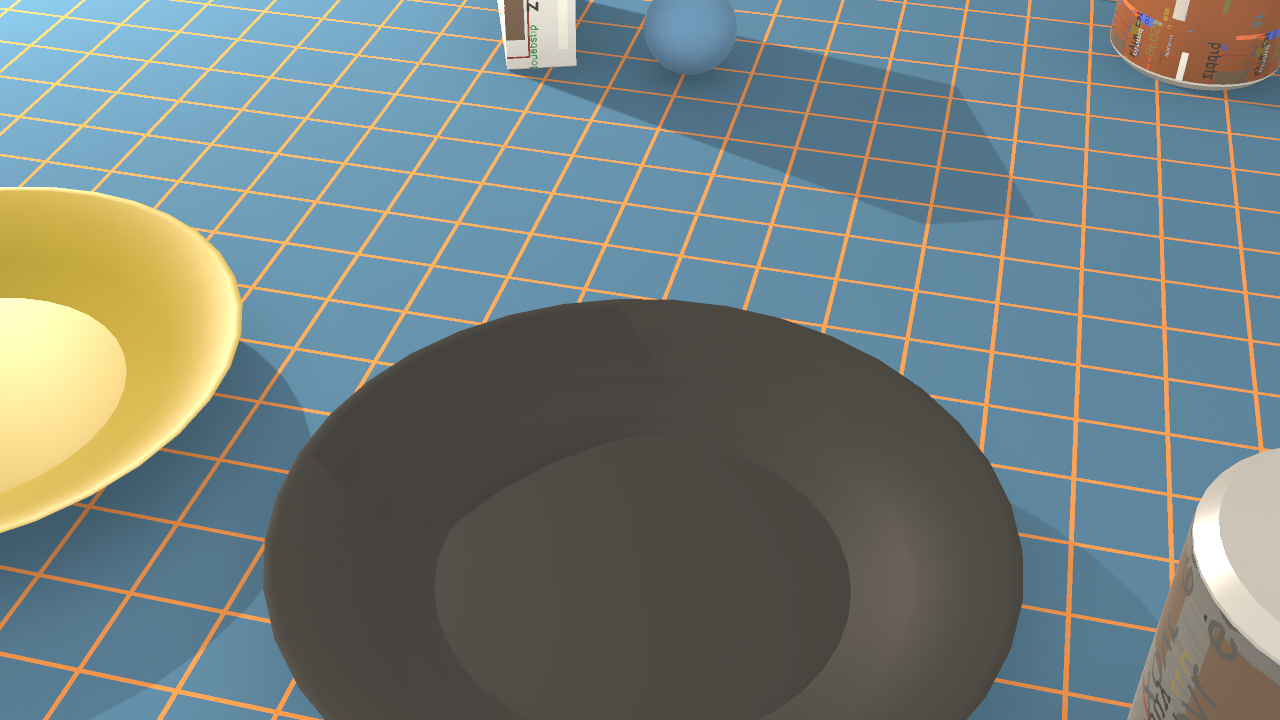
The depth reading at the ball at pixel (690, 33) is 64.9 cm.
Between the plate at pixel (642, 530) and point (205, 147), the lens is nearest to the plate at pixel (642, 530).
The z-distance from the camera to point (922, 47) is 69.9 cm.
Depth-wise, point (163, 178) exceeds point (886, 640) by 19.0 cm.
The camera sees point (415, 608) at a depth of 42.7 cm.
